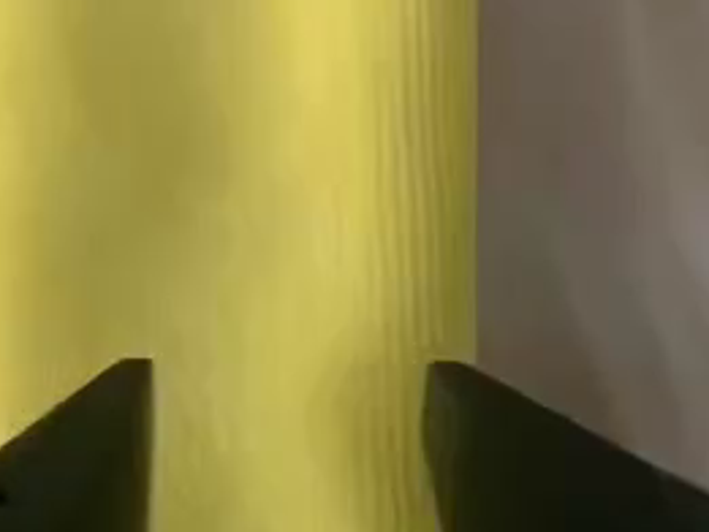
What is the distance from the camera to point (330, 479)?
0.451 ft

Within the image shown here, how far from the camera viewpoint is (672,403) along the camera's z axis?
0.506ft

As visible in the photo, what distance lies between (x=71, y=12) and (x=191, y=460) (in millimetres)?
77

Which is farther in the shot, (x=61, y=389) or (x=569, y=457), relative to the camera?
(x=61, y=389)

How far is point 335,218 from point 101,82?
0.147 ft

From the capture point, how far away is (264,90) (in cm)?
14.1

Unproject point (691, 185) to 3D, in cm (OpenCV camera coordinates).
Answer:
(5.6, -1.3, 15.7)

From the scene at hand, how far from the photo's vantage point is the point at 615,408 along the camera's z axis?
154 millimetres

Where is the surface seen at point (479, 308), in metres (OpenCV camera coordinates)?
(0.020, 0.007, 0.153)

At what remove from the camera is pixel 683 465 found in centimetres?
15.4

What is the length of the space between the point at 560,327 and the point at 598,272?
0.01m

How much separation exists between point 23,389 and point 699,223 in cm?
11.6

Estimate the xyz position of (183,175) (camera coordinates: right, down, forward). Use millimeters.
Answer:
(-28, -15, 141)

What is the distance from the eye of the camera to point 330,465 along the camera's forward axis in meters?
0.14

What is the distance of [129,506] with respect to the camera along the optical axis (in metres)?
0.08

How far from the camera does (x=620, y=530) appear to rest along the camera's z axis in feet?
0.23

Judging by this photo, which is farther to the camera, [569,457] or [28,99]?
[28,99]

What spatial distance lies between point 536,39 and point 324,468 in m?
0.08

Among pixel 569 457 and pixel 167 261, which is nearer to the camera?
pixel 569 457

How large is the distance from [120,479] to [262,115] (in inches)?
2.96

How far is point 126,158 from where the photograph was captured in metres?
0.14
